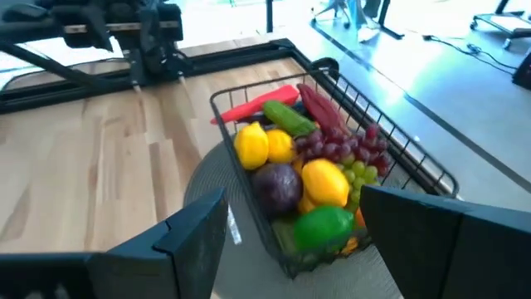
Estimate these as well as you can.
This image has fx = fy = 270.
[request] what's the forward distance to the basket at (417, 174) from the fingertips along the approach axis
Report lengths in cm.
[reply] Roughly 30.9 cm.
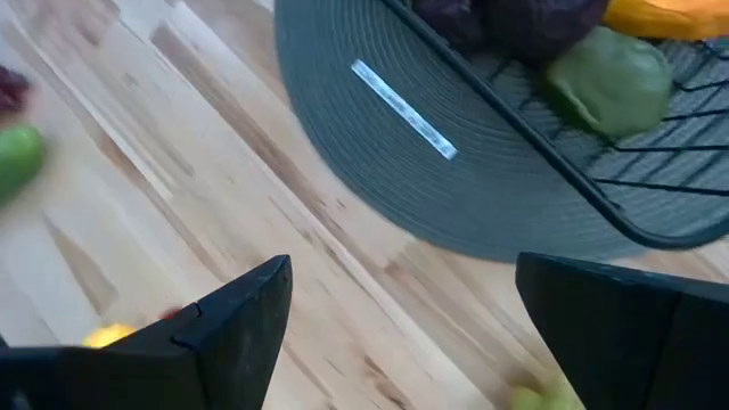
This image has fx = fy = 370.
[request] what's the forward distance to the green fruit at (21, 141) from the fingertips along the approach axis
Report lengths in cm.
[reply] Roughly 22.1 cm.
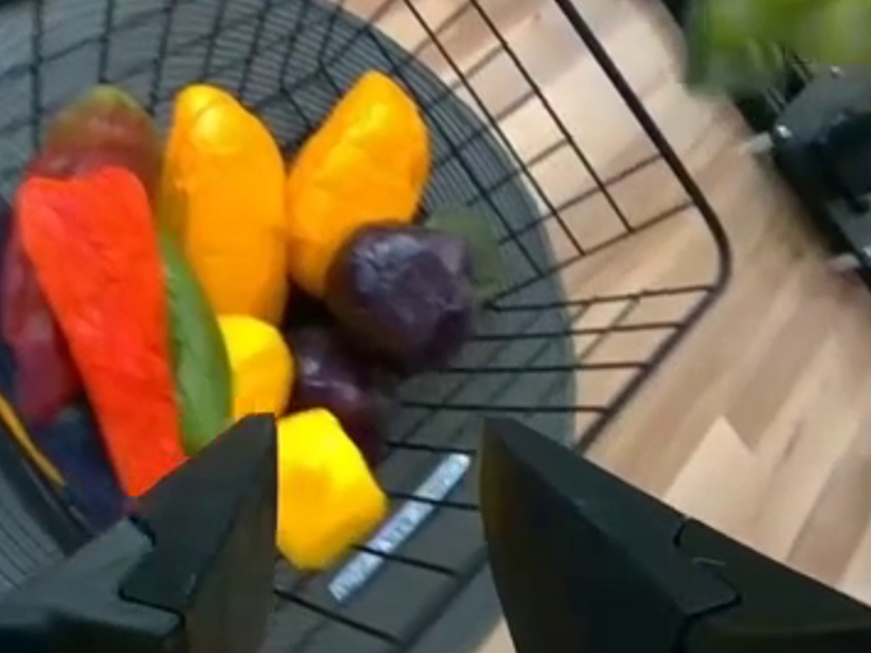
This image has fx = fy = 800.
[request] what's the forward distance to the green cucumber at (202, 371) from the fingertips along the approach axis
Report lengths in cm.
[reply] Roughly 11.8 cm.
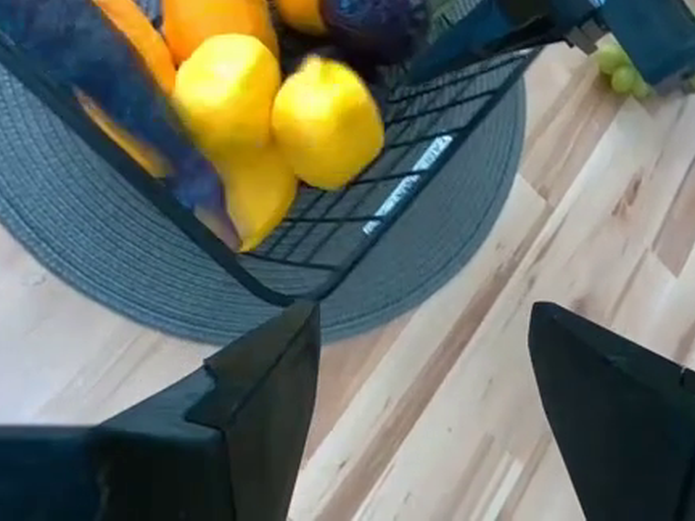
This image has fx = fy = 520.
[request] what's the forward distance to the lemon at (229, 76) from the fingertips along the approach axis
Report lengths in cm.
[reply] Roughly 15.2 cm.
